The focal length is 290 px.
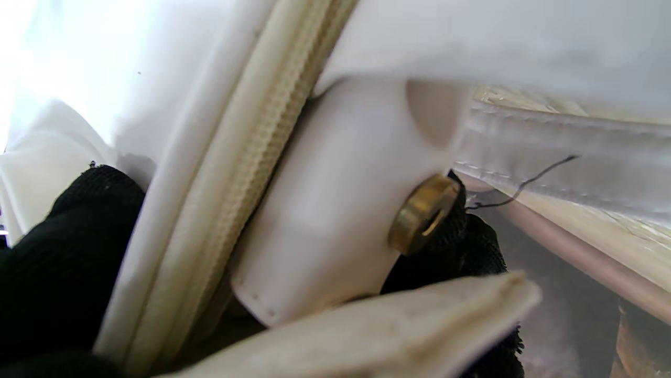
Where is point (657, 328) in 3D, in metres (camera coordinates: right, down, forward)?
(0.391, 0.153, 0.329)

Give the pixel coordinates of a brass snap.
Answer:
[422, 213]

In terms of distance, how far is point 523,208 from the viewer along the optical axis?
0.398 meters

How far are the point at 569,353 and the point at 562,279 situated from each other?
0.296 feet

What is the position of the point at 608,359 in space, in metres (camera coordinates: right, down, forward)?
(0.341, 0.195, 0.340)

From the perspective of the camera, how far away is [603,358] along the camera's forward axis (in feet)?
1.121

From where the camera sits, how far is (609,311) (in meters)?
0.348

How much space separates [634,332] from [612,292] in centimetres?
4.9

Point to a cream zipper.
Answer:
[230, 172]

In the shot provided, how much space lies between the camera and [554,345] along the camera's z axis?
361 millimetres

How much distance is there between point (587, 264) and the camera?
363 millimetres

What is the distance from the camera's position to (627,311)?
0.342 m

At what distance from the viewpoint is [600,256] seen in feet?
1.178

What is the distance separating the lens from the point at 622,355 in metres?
0.336
